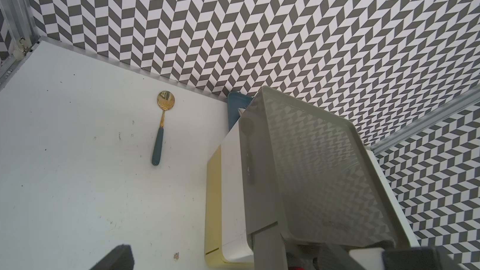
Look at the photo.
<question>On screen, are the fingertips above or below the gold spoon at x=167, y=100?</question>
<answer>The fingertips appear below the gold spoon at x=167, y=100 in the picture.</answer>
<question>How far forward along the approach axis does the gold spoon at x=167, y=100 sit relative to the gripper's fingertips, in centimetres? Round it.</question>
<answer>40 centimetres ahead.</answer>
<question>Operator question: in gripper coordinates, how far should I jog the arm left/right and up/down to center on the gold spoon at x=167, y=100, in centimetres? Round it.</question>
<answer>It's 12 centimetres left and 5 centimetres down.</answer>
